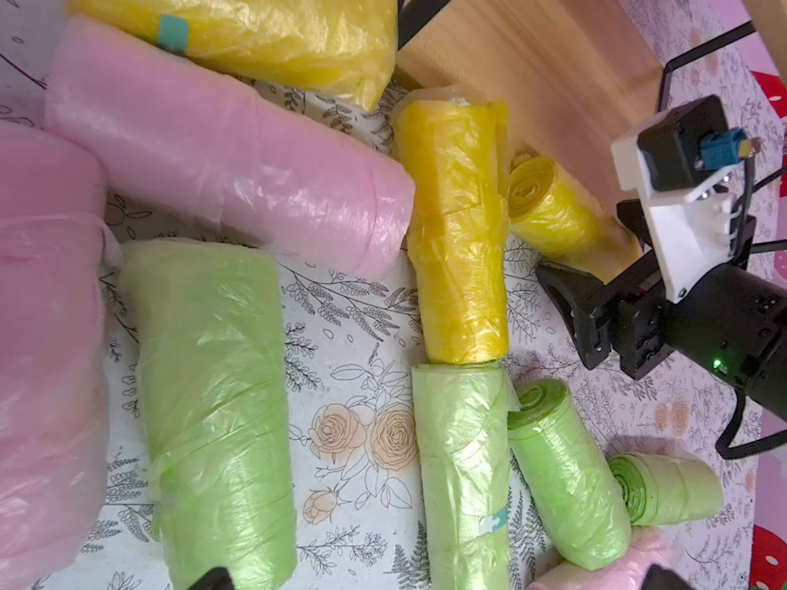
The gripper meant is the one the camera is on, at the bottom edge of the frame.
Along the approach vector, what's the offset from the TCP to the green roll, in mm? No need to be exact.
about 75mm
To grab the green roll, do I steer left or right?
left
